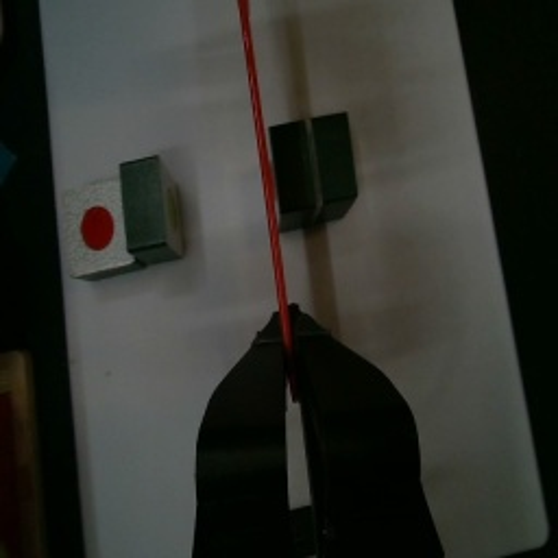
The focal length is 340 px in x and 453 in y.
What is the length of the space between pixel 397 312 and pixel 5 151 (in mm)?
260

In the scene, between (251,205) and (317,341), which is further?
(251,205)

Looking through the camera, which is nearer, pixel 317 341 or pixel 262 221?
pixel 317 341

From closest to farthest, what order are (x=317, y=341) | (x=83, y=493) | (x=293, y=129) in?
(x=317, y=341) < (x=293, y=129) < (x=83, y=493)

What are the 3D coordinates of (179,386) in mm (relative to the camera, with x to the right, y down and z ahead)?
(-62, 48, 210)

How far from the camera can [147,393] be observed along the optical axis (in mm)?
210

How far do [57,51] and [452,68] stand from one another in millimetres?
254

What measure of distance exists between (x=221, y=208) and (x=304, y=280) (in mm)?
62

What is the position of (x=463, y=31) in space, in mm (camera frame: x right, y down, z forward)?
(119, -122, 214)

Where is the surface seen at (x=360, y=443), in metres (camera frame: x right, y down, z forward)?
(0.017, 0.026, 0.071)

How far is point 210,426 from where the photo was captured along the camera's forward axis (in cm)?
7.3

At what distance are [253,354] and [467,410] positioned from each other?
0.558 ft

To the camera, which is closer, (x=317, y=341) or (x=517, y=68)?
(x=317, y=341)

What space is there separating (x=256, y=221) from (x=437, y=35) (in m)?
0.15

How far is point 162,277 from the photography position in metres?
0.21

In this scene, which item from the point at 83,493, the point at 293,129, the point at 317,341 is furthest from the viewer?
the point at 83,493

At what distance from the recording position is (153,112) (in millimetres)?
214

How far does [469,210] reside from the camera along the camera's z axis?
21.2cm

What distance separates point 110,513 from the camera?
20.8cm

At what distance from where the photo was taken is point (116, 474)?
209 mm

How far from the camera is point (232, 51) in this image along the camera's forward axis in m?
0.21

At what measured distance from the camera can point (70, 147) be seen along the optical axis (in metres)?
0.21

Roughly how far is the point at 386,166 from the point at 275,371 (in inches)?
6.18
